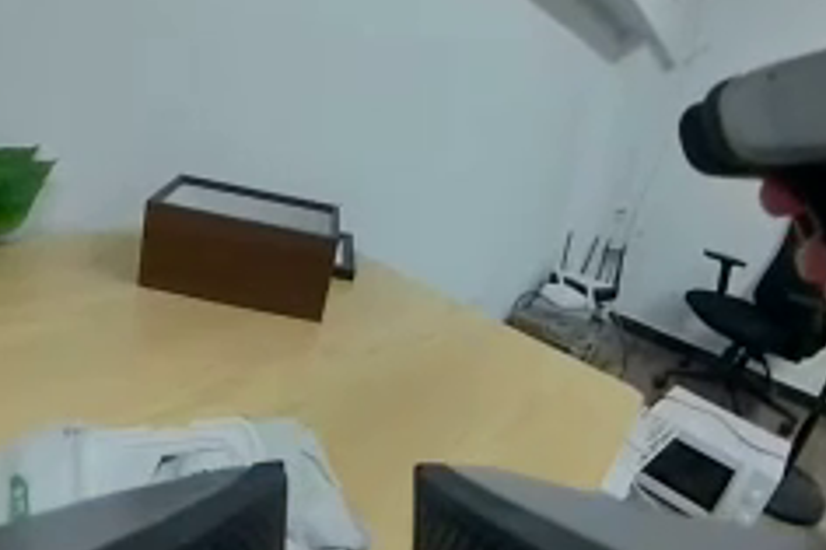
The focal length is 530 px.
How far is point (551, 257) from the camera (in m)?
2.269
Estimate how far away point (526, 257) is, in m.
2.004
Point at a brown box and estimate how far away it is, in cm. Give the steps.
Location: (243, 246)
Edges: (145, 227), (334, 265)
Span in the image = √((334 − 145)² + (265 − 227)²) = 193 px
Real span ≈ 20.1 cm
Depth = focal length × real span / span in the image = 530 × 20.1 / 193 = 55.2 cm
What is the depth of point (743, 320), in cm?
205.3
